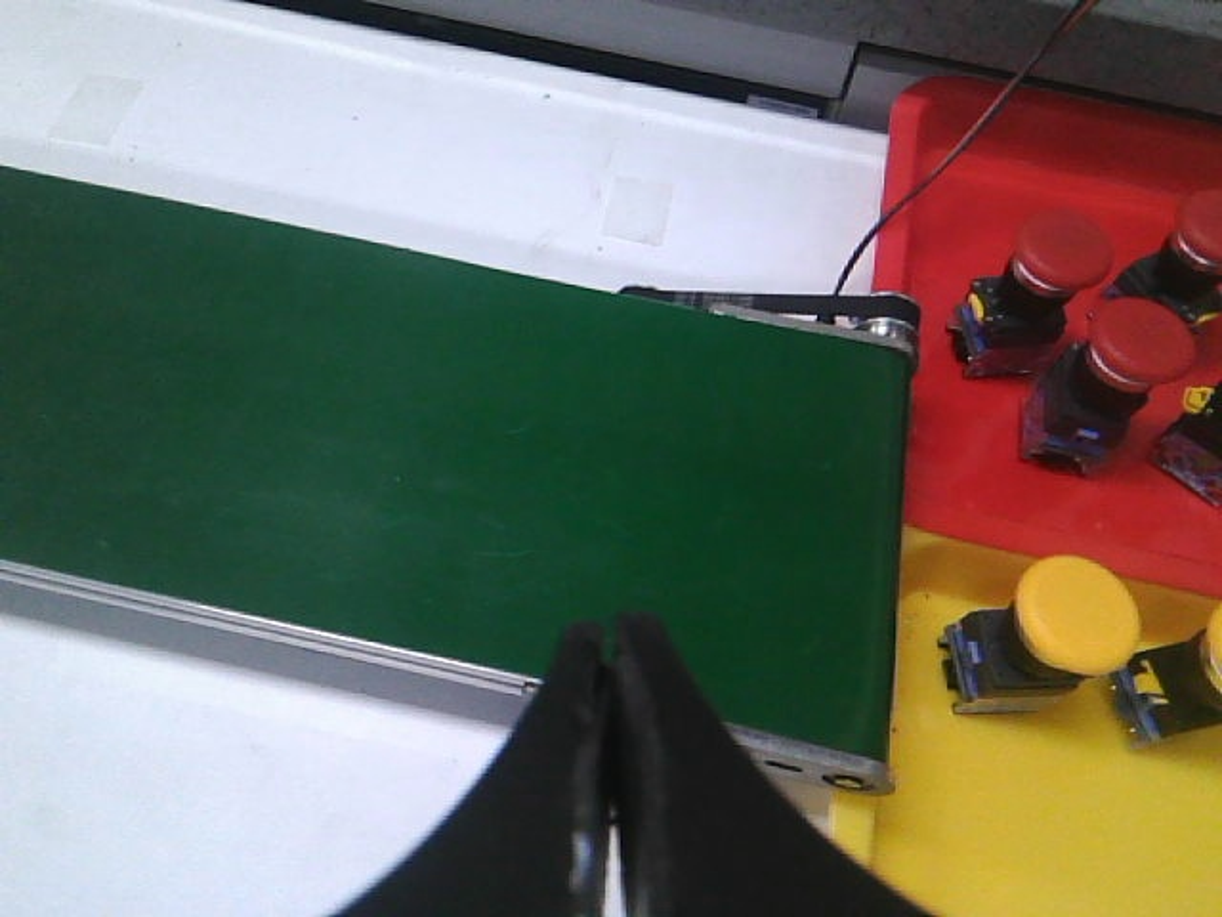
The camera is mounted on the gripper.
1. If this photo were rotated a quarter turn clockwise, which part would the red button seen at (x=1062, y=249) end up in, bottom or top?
bottom
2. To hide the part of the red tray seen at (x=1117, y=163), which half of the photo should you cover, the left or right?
right
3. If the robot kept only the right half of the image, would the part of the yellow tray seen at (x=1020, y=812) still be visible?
yes
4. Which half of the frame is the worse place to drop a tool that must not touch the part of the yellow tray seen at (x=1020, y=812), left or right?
right
